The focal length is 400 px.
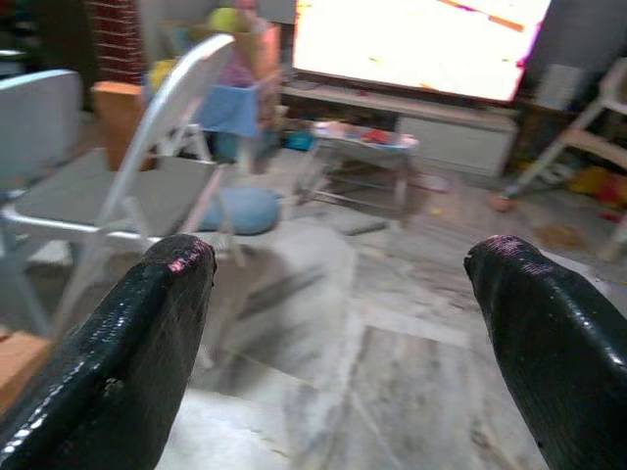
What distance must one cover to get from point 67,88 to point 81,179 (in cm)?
22.3

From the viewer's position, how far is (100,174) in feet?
3.22

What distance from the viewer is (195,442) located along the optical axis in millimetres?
880

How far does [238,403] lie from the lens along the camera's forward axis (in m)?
0.96

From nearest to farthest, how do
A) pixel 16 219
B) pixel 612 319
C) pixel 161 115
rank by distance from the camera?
pixel 612 319 → pixel 161 115 → pixel 16 219

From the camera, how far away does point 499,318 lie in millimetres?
88

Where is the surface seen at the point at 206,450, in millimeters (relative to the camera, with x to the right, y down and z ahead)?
(-234, 487, 867)

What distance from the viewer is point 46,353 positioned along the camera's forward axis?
0.83 m

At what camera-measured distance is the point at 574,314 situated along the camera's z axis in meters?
0.06

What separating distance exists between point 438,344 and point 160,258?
1204 mm

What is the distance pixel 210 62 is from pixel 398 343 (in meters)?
0.89

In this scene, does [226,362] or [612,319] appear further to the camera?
[226,362]

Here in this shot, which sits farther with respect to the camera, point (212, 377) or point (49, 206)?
point (212, 377)

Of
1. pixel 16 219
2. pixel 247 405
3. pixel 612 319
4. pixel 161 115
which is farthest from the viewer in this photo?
pixel 247 405

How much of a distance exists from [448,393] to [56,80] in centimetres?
122.9

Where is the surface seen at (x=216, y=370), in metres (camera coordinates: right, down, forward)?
(-0.250, 0.366, 1.026)

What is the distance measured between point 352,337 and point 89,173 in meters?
0.83

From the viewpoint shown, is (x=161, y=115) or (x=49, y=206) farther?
(x=49, y=206)

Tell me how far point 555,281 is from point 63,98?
1133 mm

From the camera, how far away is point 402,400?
1.00 meters

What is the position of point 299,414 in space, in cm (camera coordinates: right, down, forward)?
(-3.2, 44.6, 95.2)

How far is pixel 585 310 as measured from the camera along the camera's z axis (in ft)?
0.21

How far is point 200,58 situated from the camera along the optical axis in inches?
27.93
